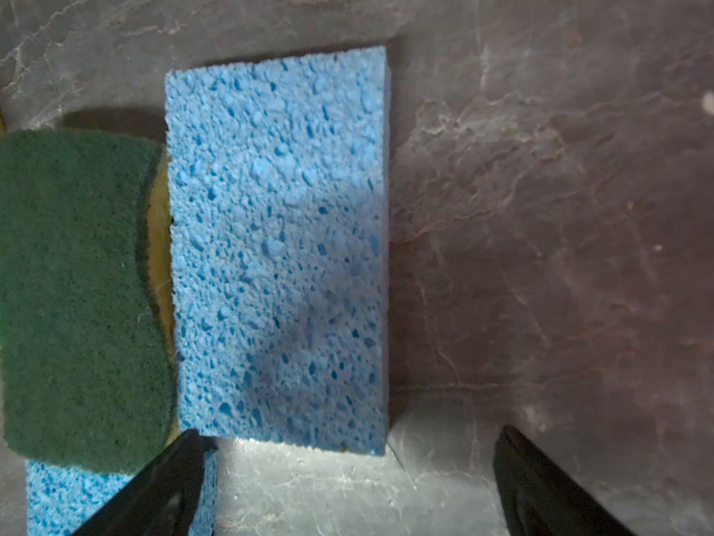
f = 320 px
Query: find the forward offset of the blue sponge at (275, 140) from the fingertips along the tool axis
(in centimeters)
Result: 4.7
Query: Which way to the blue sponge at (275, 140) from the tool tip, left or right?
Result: left
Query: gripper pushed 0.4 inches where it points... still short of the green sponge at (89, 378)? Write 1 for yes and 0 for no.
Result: 1
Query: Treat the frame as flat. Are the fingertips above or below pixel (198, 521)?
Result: above
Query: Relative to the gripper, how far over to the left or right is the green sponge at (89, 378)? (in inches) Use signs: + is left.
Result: +3.4
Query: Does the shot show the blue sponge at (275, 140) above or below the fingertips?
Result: above
